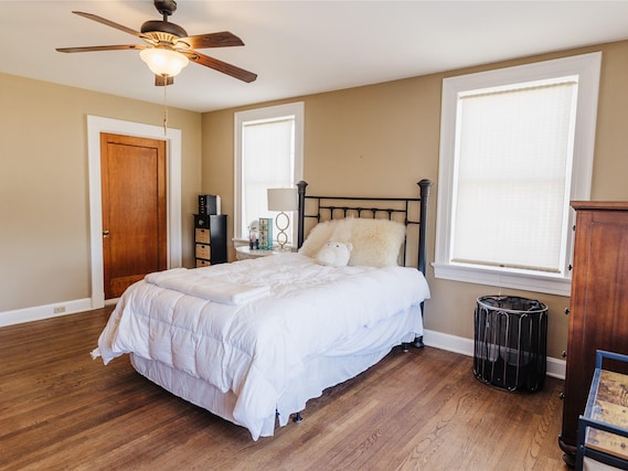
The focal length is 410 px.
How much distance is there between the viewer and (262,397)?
197 centimetres

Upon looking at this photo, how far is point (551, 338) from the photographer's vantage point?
303cm

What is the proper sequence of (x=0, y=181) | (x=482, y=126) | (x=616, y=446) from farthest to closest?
(x=0, y=181) > (x=482, y=126) > (x=616, y=446)

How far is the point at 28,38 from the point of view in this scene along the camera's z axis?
118 inches

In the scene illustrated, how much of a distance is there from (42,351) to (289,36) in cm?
318

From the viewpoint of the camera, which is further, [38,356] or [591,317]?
[38,356]

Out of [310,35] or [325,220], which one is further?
[325,220]

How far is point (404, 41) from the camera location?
2.82 meters

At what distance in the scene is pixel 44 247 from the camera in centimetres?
428

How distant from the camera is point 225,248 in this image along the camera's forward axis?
535 centimetres

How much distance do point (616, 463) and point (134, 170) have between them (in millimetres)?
5076

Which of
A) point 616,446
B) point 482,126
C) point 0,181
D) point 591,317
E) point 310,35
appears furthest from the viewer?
point 0,181

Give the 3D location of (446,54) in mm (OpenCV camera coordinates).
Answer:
(1003, -1368, 3042)

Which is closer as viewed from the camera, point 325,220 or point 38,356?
point 38,356

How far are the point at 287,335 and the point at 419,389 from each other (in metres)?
1.25

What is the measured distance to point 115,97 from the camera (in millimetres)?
4652

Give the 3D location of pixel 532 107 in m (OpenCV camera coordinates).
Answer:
(1.67, -0.98, 3.05)

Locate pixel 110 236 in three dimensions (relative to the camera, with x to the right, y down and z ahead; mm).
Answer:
(-2378, 12, 4848)

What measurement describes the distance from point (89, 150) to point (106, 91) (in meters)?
0.67

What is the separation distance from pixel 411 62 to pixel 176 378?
2880mm

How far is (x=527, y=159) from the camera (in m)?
3.09

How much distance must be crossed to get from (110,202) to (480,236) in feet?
13.3

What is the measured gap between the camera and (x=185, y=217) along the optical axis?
5.50 m
